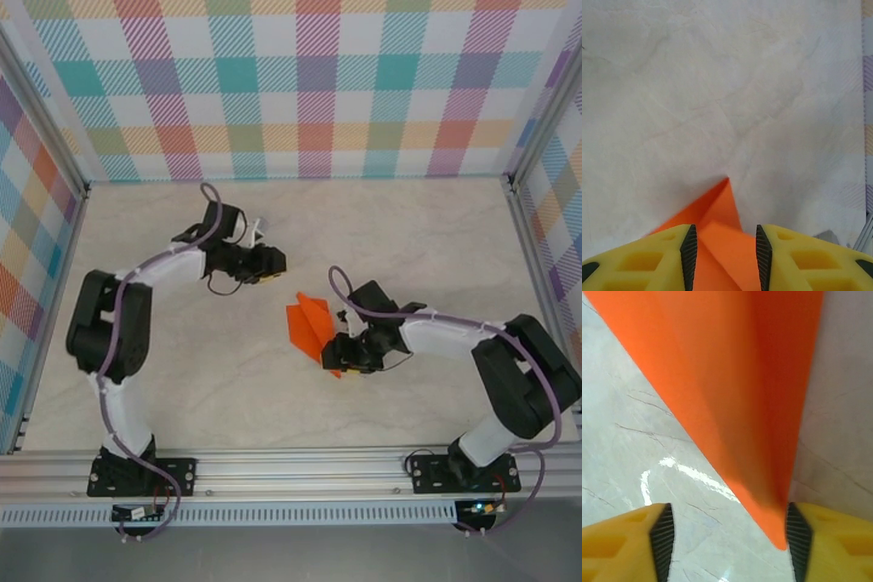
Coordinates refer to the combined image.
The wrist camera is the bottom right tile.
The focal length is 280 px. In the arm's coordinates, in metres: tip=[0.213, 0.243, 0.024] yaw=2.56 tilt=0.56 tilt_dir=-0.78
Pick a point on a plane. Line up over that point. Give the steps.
Plane: at (715, 353)
Spot straight below the gripper: (748, 496)
Error right in the picture ≈ -0.012 m
Error up in the picture ≈ 0.051 m
Picture right, in the arm's axes = (cos(yaw), sin(yaw)) = (cos(2.56), sin(2.56)) = (-0.836, 0.549)
Picture up, in the arm's axes = (-sin(yaw), cos(yaw)) = (-0.549, -0.836)
Move = error right × picture right + error up × picture up = -0.012 × (-0.836, 0.549) + 0.051 × (-0.549, -0.836) = (-0.018, -0.049) m
New position = tip + move = (0.213, 0.243) + (-0.018, -0.049) = (0.195, 0.194) m
Length of the move = √((-0.018)² + (-0.049)²) = 0.052 m
Lined up already (within 0.02 m)? 0.052 ≥ 0.02, so no
